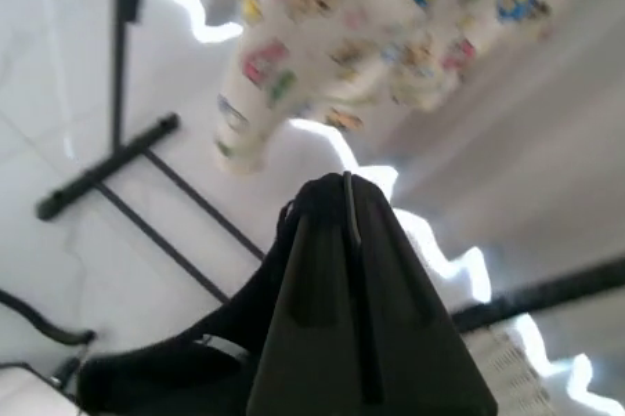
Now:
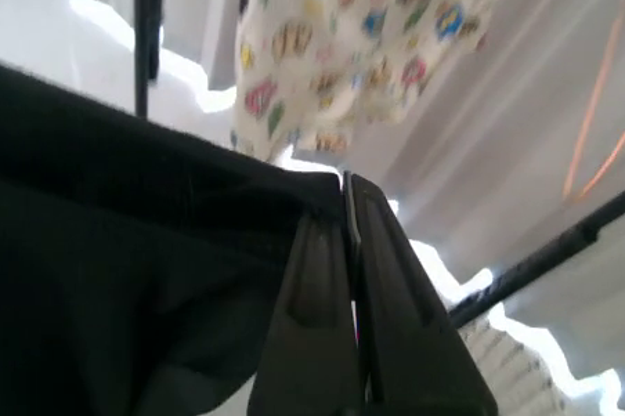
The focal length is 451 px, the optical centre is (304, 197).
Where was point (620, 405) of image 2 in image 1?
[588, 388]
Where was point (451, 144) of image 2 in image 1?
[464, 117]
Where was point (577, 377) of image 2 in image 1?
[550, 360]
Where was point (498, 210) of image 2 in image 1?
[502, 192]
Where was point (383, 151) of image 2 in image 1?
[388, 115]
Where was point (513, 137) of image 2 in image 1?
[534, 119]
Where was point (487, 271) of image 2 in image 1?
[477, 250]
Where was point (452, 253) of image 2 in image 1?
[446, 231]
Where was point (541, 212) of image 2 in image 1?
[548, 200]
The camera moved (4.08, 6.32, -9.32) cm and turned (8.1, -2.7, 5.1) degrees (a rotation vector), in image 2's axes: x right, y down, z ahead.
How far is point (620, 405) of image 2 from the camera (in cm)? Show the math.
Same point in image 1: (588, 388)
Lens distortion: small
Without the rotation = (588, 388) rotated by (-8.1, 2.7, -5.1) degrees = (662, 446)
Parallax in x = 662 − 620 = 42 px
Pixels from centre = 662 − 304 = 358 px
Depth = (focal length × move right − pixels from centre × move ahead) / parallax = (451 × 4.08 − 358 × (-9.32)) / 42 = (1840.08 − (-3336.56)) / 42 = 5176.64 / 42 = 123.3 cm
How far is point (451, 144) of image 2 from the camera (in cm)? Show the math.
Same point in image 1: (464, 117)
Lens distortion: small
Without the rotation = (464, 117) rotated by (-8.1, 2.7, -5.1) degrees = (480, 166)
Parallax in x = 480 − 451 = 29 px
Pixels from centre = 480 − 304 = 176 px
Depth = (focal length × move right − pixels from centre × move ahead) / parallax = (451 × 4.08 − 176 × (-9.32)) / 29 = (1840.08 − (-1640.32)) / 29 = 3480.4 / 29 = 120.0 cm
